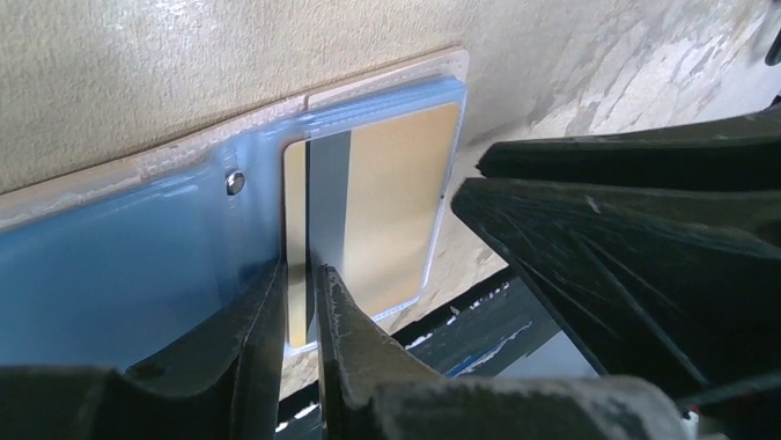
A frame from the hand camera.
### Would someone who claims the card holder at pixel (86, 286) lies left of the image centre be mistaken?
no

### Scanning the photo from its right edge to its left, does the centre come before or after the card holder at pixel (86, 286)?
before

